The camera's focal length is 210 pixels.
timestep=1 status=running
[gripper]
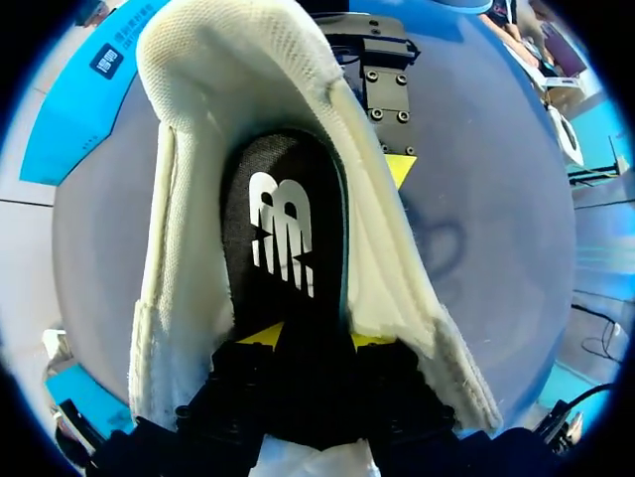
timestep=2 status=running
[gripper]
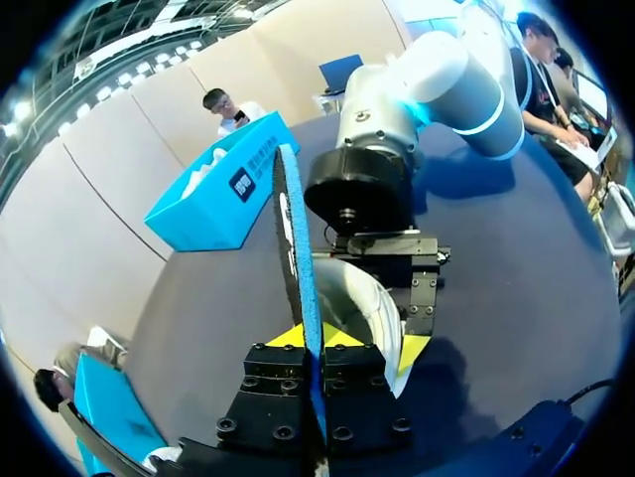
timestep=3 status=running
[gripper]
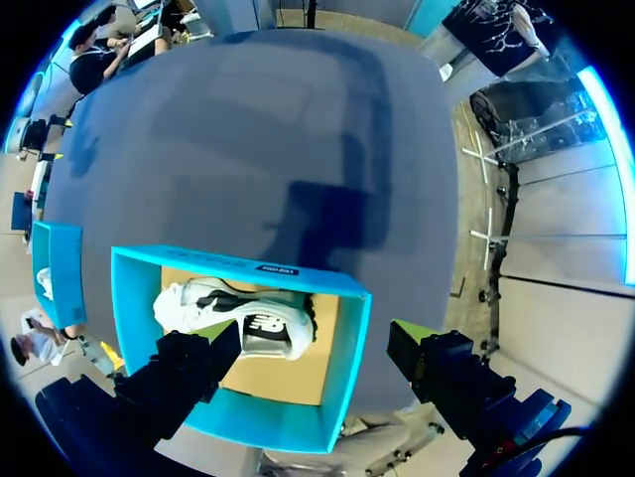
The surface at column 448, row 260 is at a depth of 36.9 centimetres.
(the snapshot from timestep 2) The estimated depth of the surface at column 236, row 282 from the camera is 32.2 centimetres.
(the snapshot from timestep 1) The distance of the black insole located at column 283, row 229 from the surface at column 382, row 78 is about 8.9 centimetres.
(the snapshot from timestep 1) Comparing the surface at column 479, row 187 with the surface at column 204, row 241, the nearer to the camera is the surface at column 204, row 241.
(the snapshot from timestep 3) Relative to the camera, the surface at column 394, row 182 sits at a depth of 36.5 centimetres.
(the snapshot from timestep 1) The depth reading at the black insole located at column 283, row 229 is 10.3 centimetres.
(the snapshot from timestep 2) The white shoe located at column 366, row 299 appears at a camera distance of 12.4 centimetres.
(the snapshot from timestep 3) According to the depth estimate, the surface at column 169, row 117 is 34.4 centimetres from the camera.
